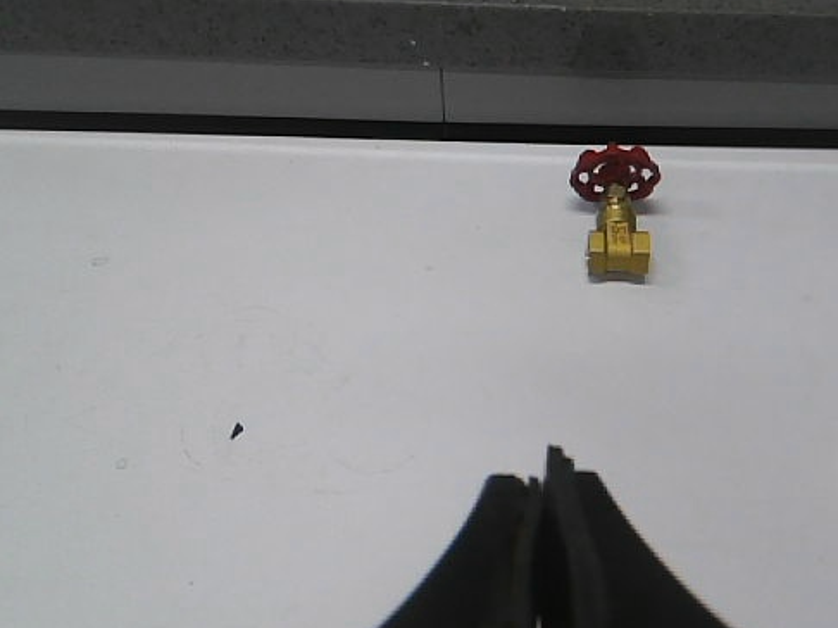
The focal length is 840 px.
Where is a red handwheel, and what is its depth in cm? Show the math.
Location: (628, 166)
Opposite edges: (571, 173), (657, 170)
Span in the image = √((657 - 571)² + (173 - 170)²) = 86 px
Physical span ≈ 5.0 cm
Depth = focal length × physical span / span in the image = 840 × 5.0 / 86 = 48.8 cm
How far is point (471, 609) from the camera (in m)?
0.082
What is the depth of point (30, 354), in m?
0.431
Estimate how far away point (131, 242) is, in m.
0.484
